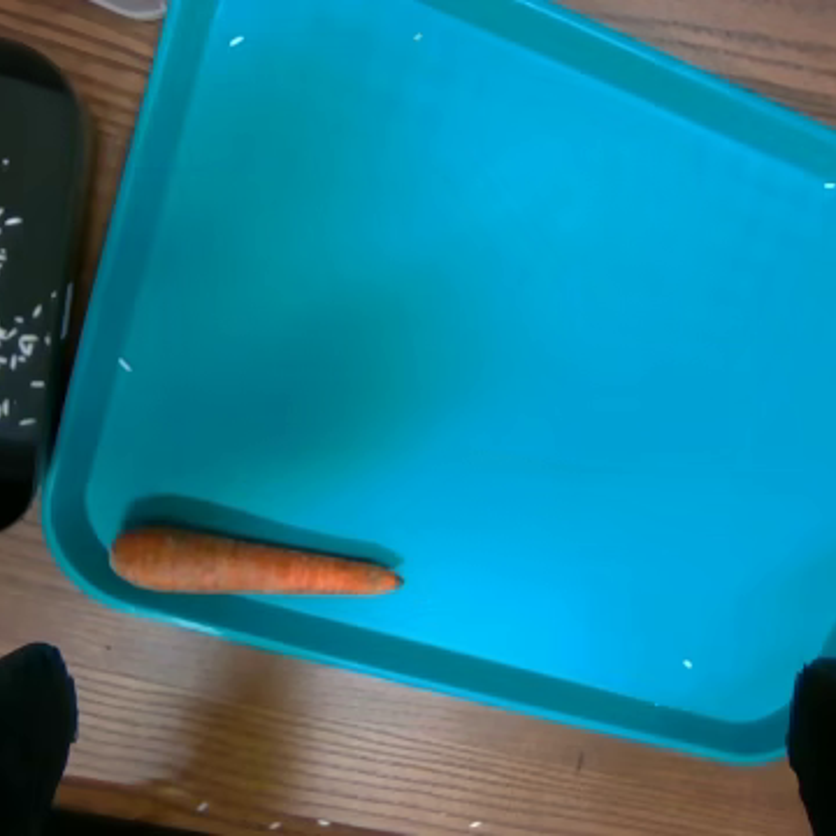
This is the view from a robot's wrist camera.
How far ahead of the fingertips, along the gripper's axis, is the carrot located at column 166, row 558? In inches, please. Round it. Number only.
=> 8
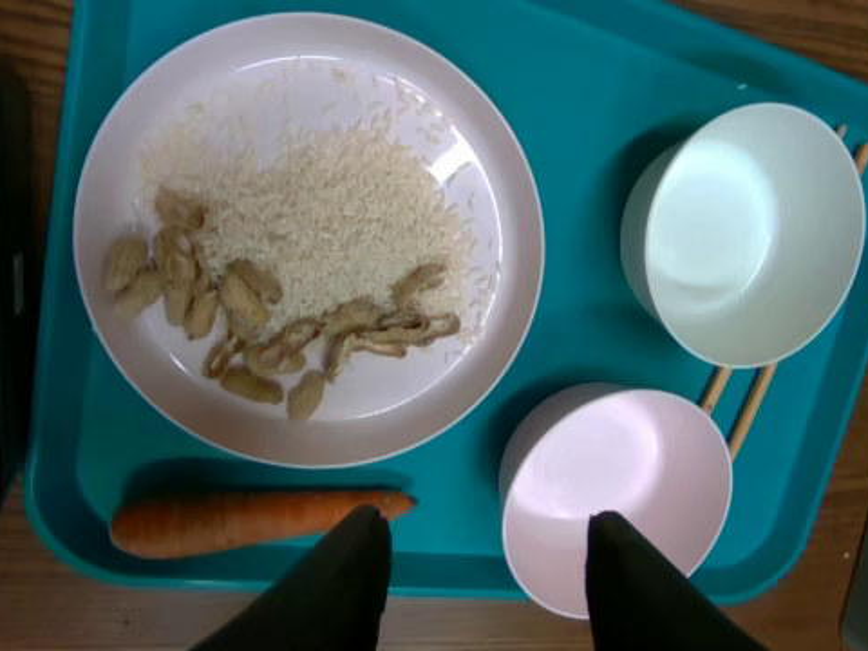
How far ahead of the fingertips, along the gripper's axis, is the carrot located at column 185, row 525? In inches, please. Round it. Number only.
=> 4
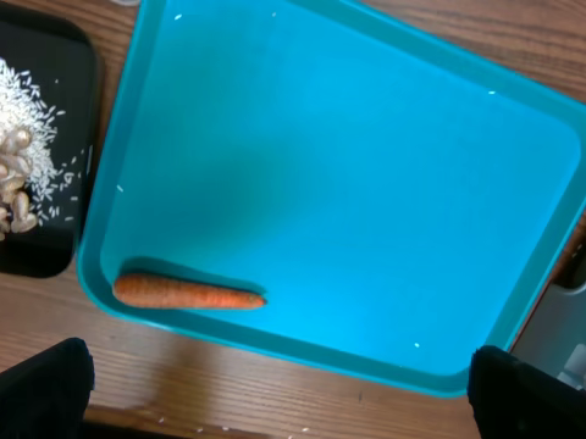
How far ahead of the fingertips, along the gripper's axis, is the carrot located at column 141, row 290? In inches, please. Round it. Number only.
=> 8
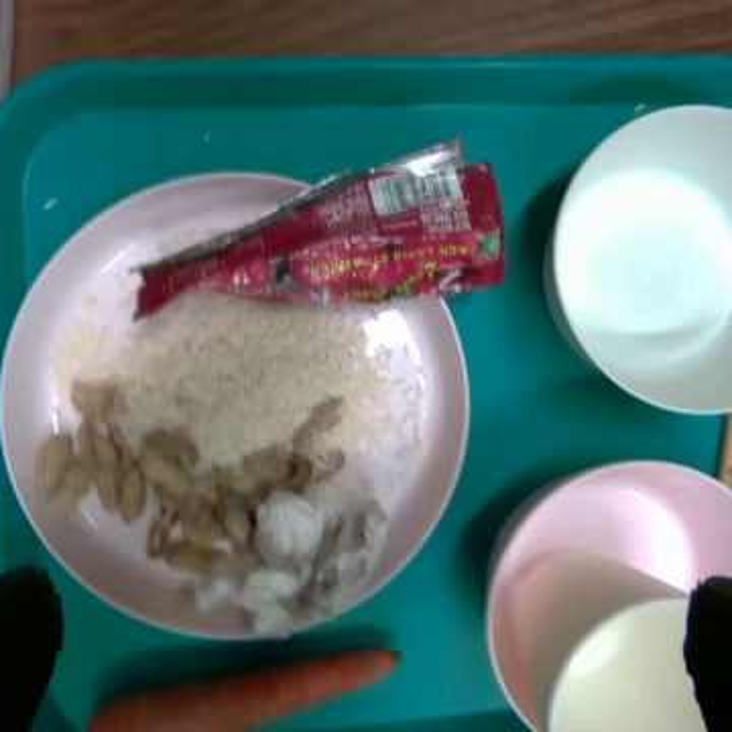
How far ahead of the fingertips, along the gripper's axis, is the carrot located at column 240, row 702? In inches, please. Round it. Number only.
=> 4
